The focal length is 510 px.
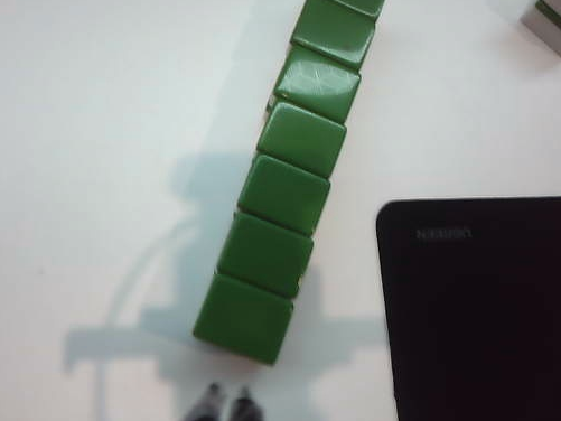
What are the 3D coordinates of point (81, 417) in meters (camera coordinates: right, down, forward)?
(-0.106, 0.110, 0.272)

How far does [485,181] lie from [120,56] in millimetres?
249

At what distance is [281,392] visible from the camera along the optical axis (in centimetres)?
29.2

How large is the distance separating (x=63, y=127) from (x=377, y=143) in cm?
19.5

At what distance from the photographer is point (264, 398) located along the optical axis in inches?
11.39

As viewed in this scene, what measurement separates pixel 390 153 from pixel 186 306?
0.161m

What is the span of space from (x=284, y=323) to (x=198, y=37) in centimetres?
19.1

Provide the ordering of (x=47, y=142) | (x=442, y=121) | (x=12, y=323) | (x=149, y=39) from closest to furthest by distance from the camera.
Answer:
1. (x=12, y=323)
2. (x=47, y=142)
3. (x=149, y=39)
4. (x=442, y=121)

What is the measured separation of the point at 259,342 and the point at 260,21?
0.208m

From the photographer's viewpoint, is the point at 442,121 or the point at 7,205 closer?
the point at 7,205

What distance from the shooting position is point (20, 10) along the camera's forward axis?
0.311m

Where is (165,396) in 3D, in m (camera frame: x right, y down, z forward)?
(-0.063, 0.102, 0.281)

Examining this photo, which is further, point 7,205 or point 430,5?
point 430,5

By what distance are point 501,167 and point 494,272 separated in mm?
72

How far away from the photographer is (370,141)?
1.087 feet

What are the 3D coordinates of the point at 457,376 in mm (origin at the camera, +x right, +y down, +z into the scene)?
(105, 99, 306)

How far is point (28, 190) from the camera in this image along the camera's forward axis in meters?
0.290

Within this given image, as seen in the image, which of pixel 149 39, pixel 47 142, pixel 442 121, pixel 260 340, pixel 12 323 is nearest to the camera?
pixel 260 340

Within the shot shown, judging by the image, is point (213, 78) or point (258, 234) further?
point (213, 78)

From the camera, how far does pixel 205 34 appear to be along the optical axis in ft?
1.075

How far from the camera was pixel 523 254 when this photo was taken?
1.078 feet

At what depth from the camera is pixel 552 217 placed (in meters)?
0.337

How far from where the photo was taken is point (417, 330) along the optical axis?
0.307m
